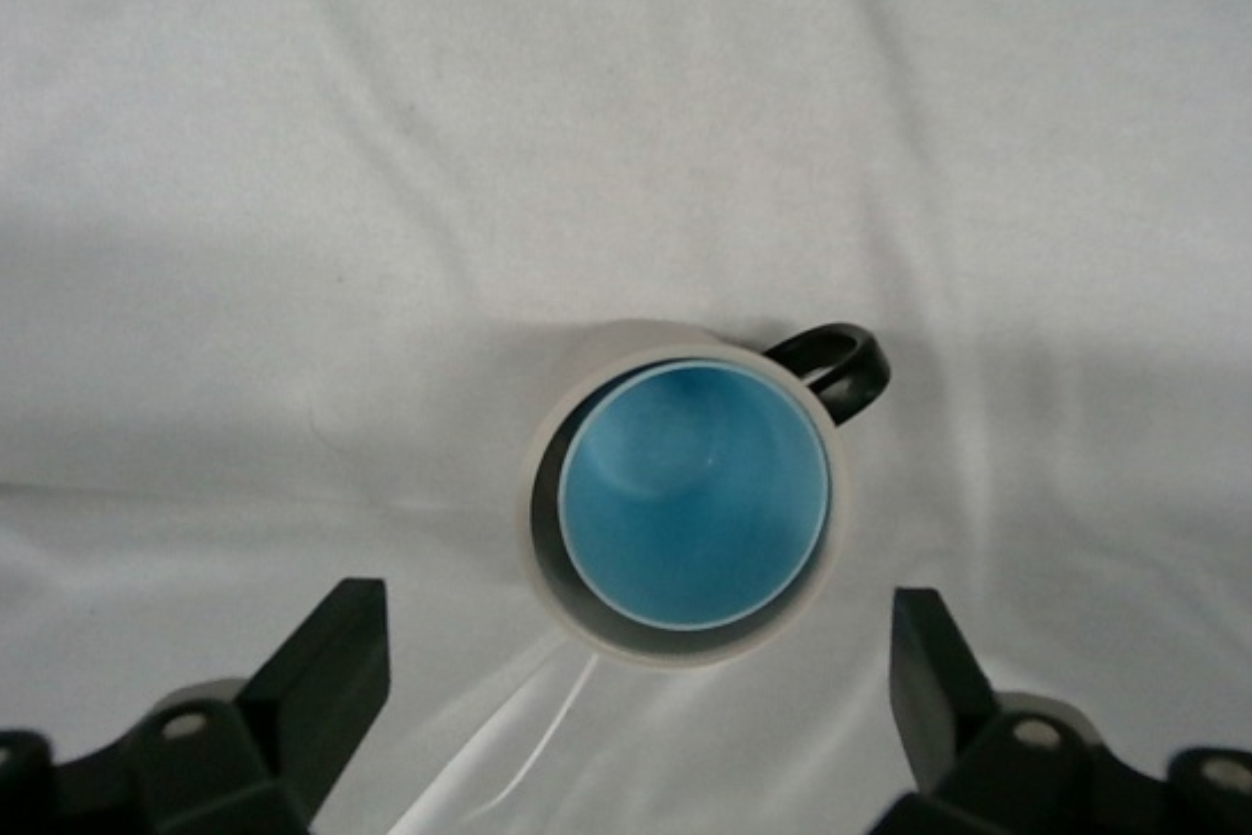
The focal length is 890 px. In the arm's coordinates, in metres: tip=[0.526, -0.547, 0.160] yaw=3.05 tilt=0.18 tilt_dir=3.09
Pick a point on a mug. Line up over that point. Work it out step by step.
Mug: pixel (682, 512)
Where the gripper would land: (589, 437)
Offset right in the image ~ 0.030 m
Offset up in the image ~ -0.025 m
Image right, in the arm's axes = (cos(yaw), sin(yaw)) = (cos(3.05), sin(3.05)) = (-0.996, 0.091)
Image up, in the arm's axes = (-sin(yaw), cos(yaw)) = (-0.091, -0.996)
Move = offset right * image right + offset up * image up = 0.030 * (-0.996, 0.091) + (-0.025) * (-0.091, -0.996) = (-0.028, 0.028) m
Target = tip + move = (0.526, -0.547) + (-0.028, 0.028) = (0.498, -0.519) m
Length of the move = sqrt((-0.028)**2 + 0.028**2) = 0.040 m
Lined up already (within 0.02 m)? 0.040 >= 0.02, so no
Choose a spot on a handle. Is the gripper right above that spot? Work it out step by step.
Handle: pixel (856, 381)
Where the gripper would land: (589, 437)
Offset right in the image ~ 0.075 m
Offset up in the image ~ 0.027 m
Image right, in the arm's axes = (cos(yaw), sin(yaw)) = (cos(3.05), sin(3.05)) = (-0.996, 0.091)
Image up, in the arm's axes = (-sin(yaw), cos(yaw)) = (-0.091, -0.996)
Move = offset right * image right + offset up * image up = 0.075 * (-0.996, 0.091) + 0.027 * (-0.091, -0.996) = (-0.077, -0.020) m
Target = tip + move = (0.526, -0.547) + (-0.077, -0.020) = (0.449, -0.567) m
Length of the move = sqrt((-0.077)**2 + (-0.020)**2) = 0.080 m
Lined up (within 0.02 m)? 0.080 >= 0.02, so no
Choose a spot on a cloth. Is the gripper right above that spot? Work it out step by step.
Cloth: pixel (393, 65)
Where the gripper would land: (589, 437)
Offset right in the image ~ -0.062 m
Offset up in the image ~ 0.131 m
Image right, in the arm's axes = (cos(yaw), sin(yaw)) = (cos(3.05), sin(3.05)) = (-0.996, 0.091)
Image up, in the arm's axes = (-sin(yaw), cos(yaw)) = (-0.091, -0.996)
Move = offset right * image right + offset up * image up = -0.062 * (-0.996, 0.091) + 0.131 * (-0.091, -0.996) = (0.050, -0.136) m
Target = tip + move = (0.526, -0.547) + (0.050, -0.136) = (0.576, -0.683) m
Length of the move = sqrt(0.050**2 + (-0.136)**2) = 0.145 m
Lined up (within 0.02 m)? 0.145 >= 0.02, so no
